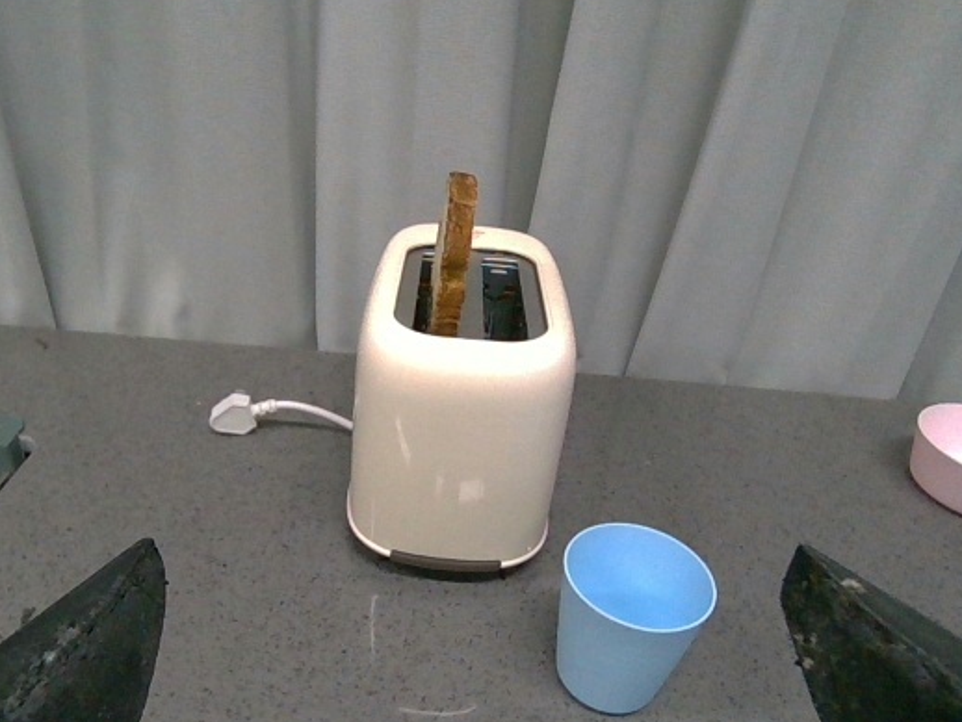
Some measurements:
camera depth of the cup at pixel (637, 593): 43.0 centimeters.
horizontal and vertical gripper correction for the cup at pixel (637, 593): 13.0 centimeters right / 22.6 centimeters down.
